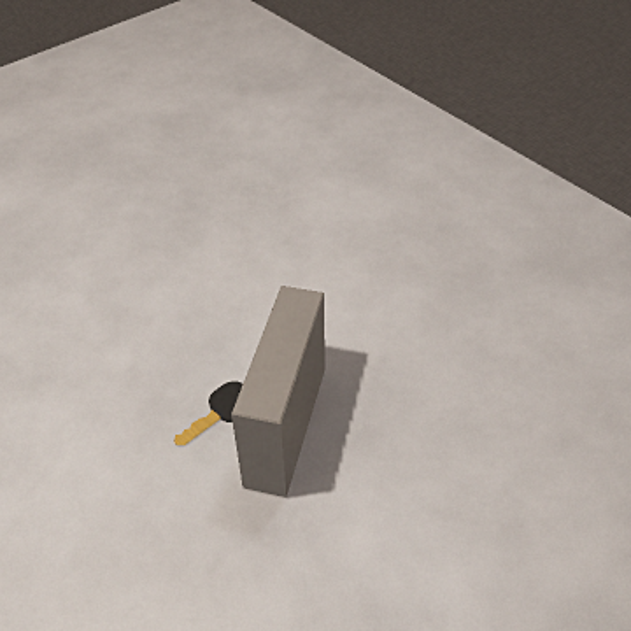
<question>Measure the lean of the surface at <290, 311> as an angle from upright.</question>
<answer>90°</answer>
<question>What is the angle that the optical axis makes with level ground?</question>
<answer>47°</answer>
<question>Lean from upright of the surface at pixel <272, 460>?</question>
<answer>0°</answer>
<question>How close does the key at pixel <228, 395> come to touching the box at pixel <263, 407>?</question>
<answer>0.3 in</answer>
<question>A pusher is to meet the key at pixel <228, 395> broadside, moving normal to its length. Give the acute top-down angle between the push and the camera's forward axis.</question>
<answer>44°</answer>
